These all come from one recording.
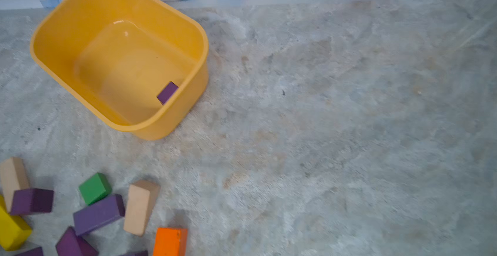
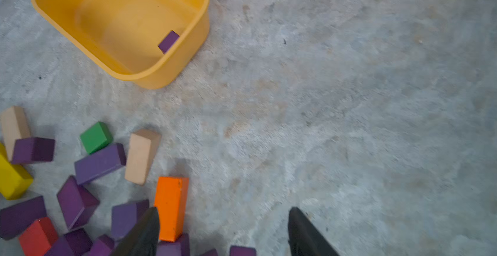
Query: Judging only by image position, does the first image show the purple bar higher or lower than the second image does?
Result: lower
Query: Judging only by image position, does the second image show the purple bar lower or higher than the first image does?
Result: higher
